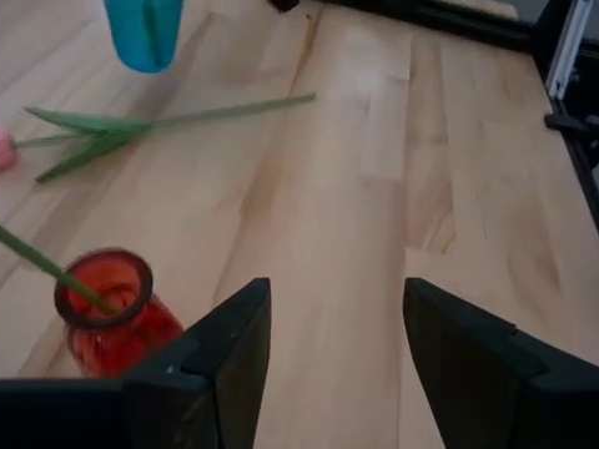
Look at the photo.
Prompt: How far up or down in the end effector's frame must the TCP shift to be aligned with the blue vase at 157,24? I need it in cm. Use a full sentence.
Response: The TCP, moving up or down in the gripper frame to center on the blue vase at 157,24, needs to go 10.5 centimetres up.

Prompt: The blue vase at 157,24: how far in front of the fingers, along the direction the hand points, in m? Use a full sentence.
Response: The approach depth from the fingertips to the blue vase at 157,24 is about 0.304 metres.

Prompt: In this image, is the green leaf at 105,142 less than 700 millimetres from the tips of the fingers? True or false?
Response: true

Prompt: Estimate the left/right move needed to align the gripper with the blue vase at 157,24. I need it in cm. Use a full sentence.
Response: The side-to-side move that centers the gripper on the blue vase at 157,24 is 14.2 centimetres left.

